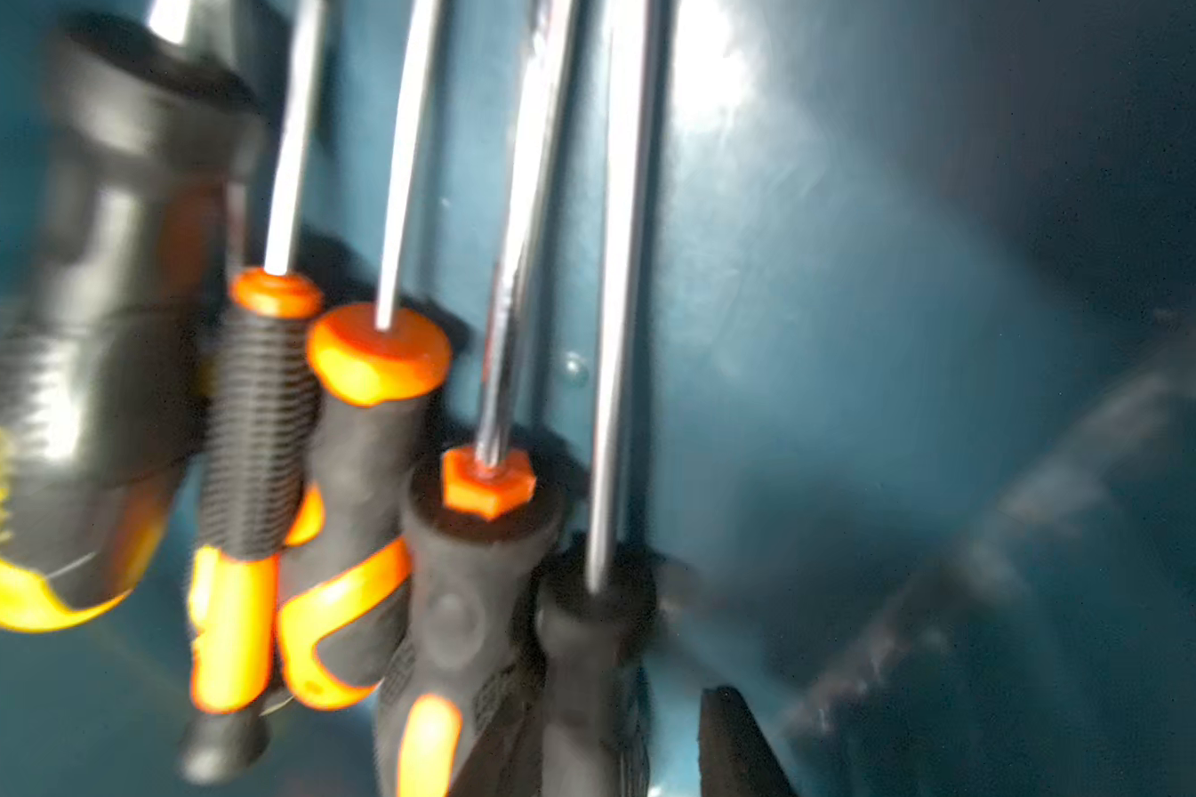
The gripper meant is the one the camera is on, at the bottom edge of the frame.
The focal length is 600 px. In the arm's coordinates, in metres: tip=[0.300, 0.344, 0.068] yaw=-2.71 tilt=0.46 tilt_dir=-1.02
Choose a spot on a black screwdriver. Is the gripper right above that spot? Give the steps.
Black screwdriver: at (592, 714)
Spot straight below the gripper: (647, 701)
Error right in the picture ≈ -0.009 m
Error up in the picture ≈ 0.001 m
Picture right, in the arm's axes = (cos(yaw), sin(yaw)) = (cos(-2.71), sin(-2.71)) = (-0.908, -0.418)
Picture up, in the arm's axes = (-sin(yaw), cos(yaw)) = (0.418, -0.908)
Move = error right × picture right + error up × picture up = -0.009 × (-0.908, -0.418) + 0.001 × (0.418, -0.908) = (0.009, 0.003) m
Goal = tip + move = (0.300, 0.344) + (0.009, 0.003) = (0.309, 0.347) m
Length of the move = √(0.009² + 0.003²) = 0.009 m
Lined up (within 0.02 m)? 0.009 < 0.02, so yes
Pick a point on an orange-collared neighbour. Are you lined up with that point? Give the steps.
Orange-collared neighbour: at (461, 622)
Spot straight below the gripper: (647, 701)
Error right in the picture ≈ -0.029 m
Error up in the picture ≈ 0.018 m
Picture right, in the arm's axes = (cos(yaw), sin(yaw)) = (cos(-2.71), sin(-2.71)) = (-0.908, -0.418)
Picture up, in the arm's axes = (-sin(yaw), cos(yaw)) = (0.418, -0.908)
Move = error right × picture right + error up × picture up = -0.029 × (-0.908, -0.418) + 0.018 × (0.418, -0.908) = (0.034, -0.004) m
Goal = tip + move = (0.300, 0.344) + (0.034, -0.004) = (0.334, 0.340) m
Length of the move = √(0.034² + (-0.004)²) = 0.034 m
Lined up (within 0.02 m)? 0.034 ≥ 0.02, so no
